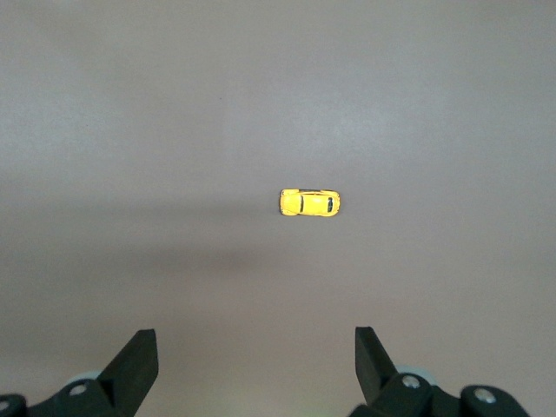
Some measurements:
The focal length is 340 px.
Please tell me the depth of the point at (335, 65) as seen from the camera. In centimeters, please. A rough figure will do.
about 59 centimeters
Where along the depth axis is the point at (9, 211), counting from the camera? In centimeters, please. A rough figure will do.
about 64 centimeters
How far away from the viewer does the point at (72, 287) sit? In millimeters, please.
about 657 millimeters
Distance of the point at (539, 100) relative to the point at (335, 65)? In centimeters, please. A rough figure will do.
about 37 centimeters
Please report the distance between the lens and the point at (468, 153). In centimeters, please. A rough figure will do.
about 61 centimeters
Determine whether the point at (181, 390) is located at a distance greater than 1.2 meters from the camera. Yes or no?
no
